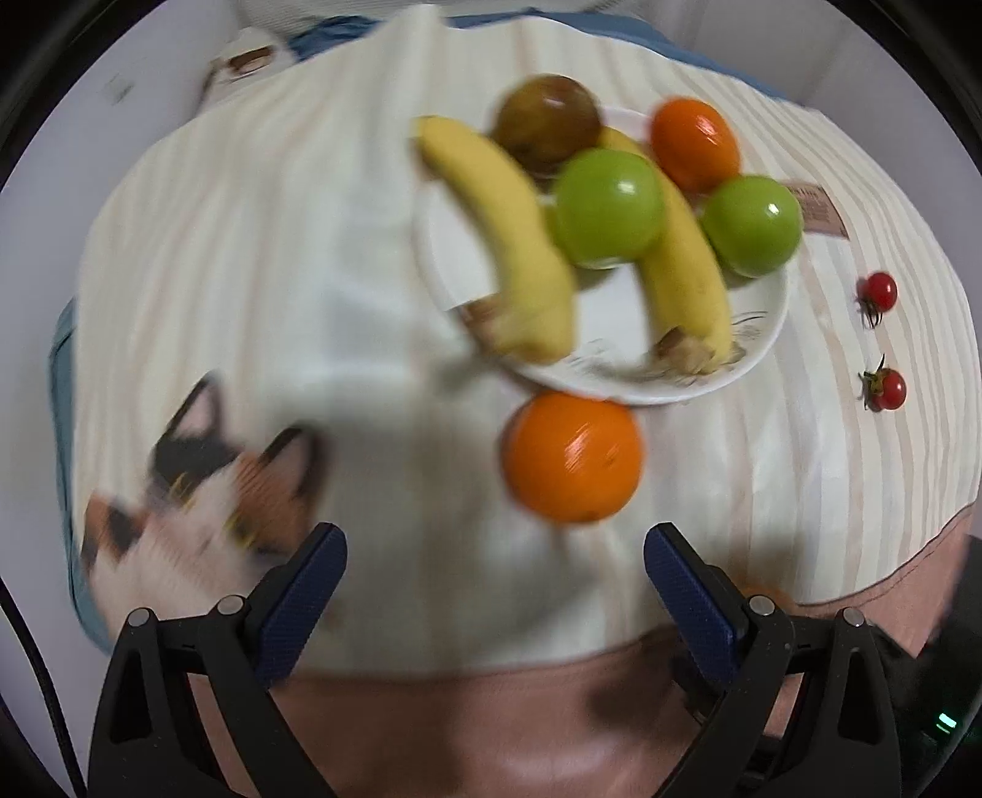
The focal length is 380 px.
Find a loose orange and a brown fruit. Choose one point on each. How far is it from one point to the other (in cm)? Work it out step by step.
Loose orange: at (574, 457), depth: about 14.1 cm
Brown fruit: at (545, 122), depth: about 14.1 cm
Gap across the image: about 15.8 cm
Depth gap = 14.1 - 14.1 = 0.0 cm
Total distance = sqrt(gap across the image^2 + depth gap^2) = sqrt(15.8^2 + 0.0^2) = 15.8 cm
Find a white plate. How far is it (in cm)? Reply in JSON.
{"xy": [761, 344], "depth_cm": 15.2}
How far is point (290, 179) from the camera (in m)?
0.158
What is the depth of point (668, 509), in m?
0.157
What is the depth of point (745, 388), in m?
0.161
